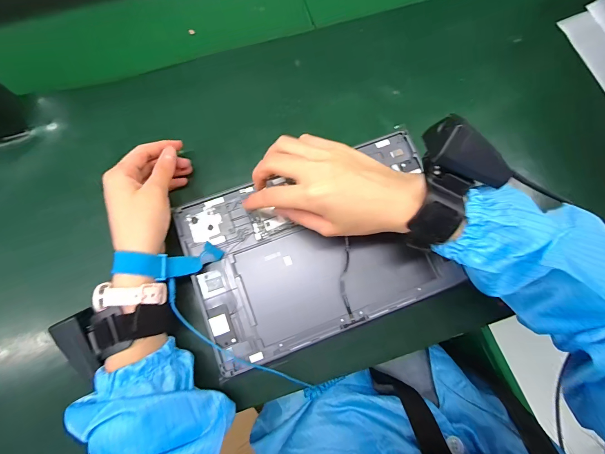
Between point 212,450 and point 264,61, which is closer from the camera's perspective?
point 212,450

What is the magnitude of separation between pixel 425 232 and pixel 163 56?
2.161 ft

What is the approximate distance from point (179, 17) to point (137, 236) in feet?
2.058

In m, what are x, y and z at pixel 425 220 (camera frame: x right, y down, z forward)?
(0.094, -0.005, 0.235)

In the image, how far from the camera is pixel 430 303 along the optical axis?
1.538 ft

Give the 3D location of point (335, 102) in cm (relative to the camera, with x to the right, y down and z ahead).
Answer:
(3.9, -14.7, 36.3)

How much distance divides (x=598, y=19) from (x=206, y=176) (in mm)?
530

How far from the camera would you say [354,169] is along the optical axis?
0.800 feet

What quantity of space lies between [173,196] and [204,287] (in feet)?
0.352

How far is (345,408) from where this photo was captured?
388 millimetres

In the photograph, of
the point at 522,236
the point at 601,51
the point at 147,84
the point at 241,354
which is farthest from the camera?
the point at 601,51

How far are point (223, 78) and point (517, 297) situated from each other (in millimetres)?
381

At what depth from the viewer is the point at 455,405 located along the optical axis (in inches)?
15.64

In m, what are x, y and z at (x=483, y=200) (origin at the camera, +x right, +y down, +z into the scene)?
(0.142, -0.021, 0.242)

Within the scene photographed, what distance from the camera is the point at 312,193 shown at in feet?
0.768

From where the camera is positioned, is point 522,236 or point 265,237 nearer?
point 522,236

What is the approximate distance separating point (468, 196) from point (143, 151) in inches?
11.66

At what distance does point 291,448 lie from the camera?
15.18 inches

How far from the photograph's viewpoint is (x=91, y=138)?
1.161ft

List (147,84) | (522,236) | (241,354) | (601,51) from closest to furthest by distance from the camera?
(522,236) → (241,354) → (147,84) → (601,51)

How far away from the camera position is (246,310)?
11.44 inches

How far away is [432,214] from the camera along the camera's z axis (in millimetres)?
230

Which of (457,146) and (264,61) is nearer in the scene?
(457,146)
